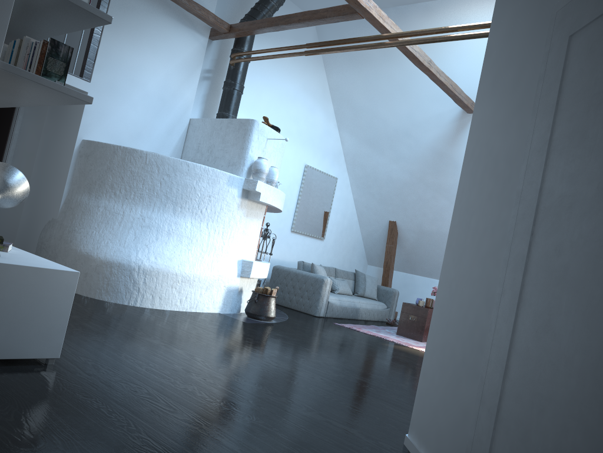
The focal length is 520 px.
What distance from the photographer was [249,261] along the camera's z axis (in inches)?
247

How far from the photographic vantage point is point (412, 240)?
998 cm

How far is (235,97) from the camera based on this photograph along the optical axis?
708cm

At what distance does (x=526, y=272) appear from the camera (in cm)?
192

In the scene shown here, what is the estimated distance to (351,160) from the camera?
32.4 ft

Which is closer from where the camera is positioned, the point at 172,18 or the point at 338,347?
the point at 338,347

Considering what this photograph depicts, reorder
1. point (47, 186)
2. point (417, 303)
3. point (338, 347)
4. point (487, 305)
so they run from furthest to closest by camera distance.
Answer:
1. point (417, 303)
2. point (47, 186)
3. point (338, 347)
4. point (487, 305)

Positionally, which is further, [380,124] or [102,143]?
[380,124]

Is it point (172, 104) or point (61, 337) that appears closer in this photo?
point (61, 337)

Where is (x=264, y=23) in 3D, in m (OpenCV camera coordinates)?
(-0.46, -2.52, 6.48)

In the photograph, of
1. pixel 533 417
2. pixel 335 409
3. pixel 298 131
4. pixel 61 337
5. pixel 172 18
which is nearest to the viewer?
pixel 533 417

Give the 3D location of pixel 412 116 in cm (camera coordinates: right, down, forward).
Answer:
(182, -180, 858)

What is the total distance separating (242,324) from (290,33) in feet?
16.5

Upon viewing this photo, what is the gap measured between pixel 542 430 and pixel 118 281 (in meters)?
4.36

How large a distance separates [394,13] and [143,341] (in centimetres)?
628

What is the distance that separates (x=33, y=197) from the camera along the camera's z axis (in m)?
6.21

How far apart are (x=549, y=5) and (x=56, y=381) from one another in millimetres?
2825

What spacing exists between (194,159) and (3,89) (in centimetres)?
386

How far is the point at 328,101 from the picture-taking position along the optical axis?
939cm

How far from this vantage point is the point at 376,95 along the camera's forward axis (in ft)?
28.9

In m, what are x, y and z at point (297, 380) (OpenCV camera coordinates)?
(-0.03, 1.06, 3.62)

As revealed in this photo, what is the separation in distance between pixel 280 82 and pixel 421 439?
6796mm

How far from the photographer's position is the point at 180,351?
12.2 feet
